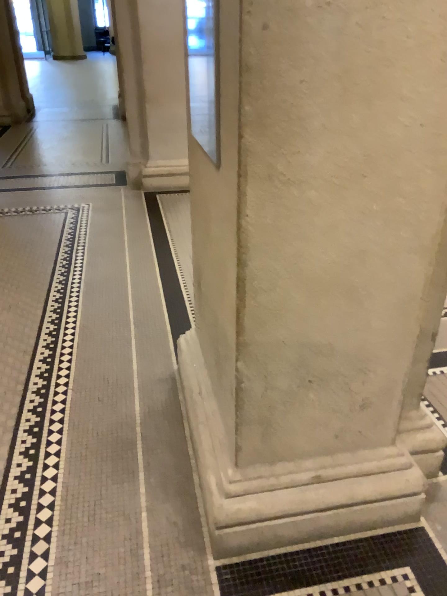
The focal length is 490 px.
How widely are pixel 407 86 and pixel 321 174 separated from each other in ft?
0.85

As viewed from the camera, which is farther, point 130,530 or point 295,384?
point 130,530

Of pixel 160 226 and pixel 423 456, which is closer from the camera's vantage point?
pixel 423 456

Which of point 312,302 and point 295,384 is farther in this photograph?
point 295,384

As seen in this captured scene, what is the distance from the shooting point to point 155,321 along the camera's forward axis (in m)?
2.83

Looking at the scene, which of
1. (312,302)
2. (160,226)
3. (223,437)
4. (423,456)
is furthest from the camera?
(160,226)

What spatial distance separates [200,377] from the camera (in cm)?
193

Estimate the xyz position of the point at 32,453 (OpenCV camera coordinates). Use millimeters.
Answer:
(-760, 650, 1949)

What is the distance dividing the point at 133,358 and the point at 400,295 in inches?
60.3

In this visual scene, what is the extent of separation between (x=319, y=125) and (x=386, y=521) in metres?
1.34

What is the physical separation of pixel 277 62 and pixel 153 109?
4180 mm

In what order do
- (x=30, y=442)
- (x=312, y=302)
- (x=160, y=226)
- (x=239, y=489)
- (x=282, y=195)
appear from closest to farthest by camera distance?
(x=282, y=195)
(x=312, y=302)
(x=239, y=489)
(x=30, y=442)
(x=160, y=226)

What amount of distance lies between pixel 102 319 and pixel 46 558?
1.48m

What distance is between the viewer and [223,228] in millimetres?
1292

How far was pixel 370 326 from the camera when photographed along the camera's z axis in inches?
54.5

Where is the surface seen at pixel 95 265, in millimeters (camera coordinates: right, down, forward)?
(-916, -188, 3510)

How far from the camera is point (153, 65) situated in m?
4.68

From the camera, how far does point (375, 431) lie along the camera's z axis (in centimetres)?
161

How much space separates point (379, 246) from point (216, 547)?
1068mm

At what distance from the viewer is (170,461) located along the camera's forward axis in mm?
1923

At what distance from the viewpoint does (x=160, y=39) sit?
453 centimetres

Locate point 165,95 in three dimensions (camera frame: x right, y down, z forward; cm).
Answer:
(-56, -191, 473)

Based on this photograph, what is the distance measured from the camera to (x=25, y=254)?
3.70 m
